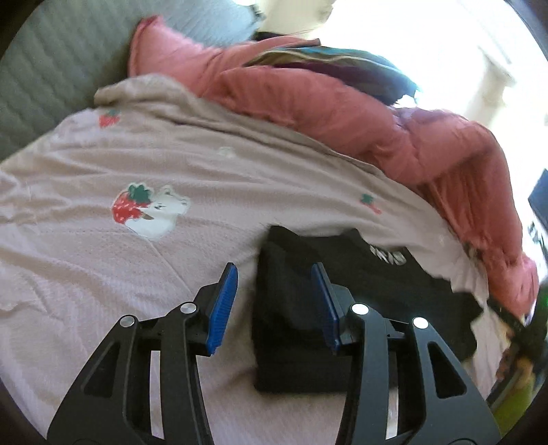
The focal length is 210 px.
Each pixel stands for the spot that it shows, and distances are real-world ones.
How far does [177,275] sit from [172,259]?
0.062 ft

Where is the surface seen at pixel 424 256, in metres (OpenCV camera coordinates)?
(0.333, 0.083, 0.376)

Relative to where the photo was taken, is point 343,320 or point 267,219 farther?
point 267,219

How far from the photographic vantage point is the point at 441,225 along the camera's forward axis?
19.93 inches

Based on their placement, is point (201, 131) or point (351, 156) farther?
point (351, 156)

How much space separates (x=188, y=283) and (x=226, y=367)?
0.086 metres

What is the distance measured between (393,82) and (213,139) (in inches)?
20.78

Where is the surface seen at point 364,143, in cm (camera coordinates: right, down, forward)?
(23.0, -19.0, 47.8)

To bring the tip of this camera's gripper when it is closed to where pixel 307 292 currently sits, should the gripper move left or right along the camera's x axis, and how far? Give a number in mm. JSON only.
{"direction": "right", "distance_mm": 34}

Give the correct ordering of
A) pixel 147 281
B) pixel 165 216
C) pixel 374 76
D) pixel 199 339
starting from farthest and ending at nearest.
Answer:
pixel 374 76, pixel 165 216, pixel 147 281, pixel 199 339

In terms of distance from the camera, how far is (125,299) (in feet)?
0.461

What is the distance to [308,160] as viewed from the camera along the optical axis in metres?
0.447

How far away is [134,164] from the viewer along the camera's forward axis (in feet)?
0.809

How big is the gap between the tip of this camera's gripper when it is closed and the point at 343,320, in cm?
6.5

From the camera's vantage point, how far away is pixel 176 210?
0.236 metres

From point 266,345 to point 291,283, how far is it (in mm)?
67

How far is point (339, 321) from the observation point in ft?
0.234

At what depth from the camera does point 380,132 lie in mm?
460

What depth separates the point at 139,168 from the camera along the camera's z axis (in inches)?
9.78

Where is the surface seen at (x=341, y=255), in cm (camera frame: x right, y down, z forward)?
(9.1, 4.9, 26.9)

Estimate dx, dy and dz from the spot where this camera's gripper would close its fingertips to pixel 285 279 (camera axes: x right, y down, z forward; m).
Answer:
(0.012, 0.025, 0.072)

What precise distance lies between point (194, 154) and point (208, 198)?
9.8 centimetres

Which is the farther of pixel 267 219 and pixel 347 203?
pixel 347 203

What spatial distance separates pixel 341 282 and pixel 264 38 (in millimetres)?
1749

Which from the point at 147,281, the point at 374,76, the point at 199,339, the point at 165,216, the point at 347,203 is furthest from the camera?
the point at 374,76

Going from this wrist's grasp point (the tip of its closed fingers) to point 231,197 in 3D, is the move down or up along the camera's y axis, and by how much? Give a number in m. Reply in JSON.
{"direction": "up", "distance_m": 0.064}

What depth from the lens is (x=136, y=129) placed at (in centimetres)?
31.3
